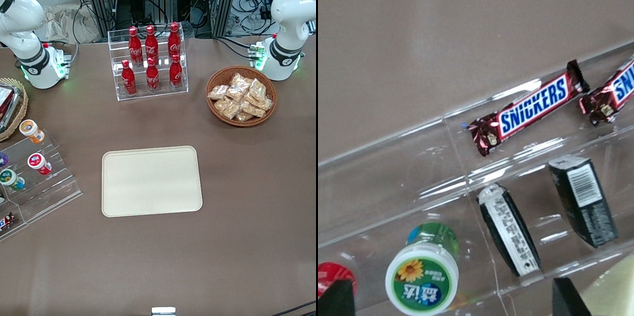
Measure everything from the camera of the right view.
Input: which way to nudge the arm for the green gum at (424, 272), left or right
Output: It's left for the green gum at (424, 272).
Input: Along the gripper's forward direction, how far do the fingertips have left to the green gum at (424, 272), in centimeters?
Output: 9.6 cm.
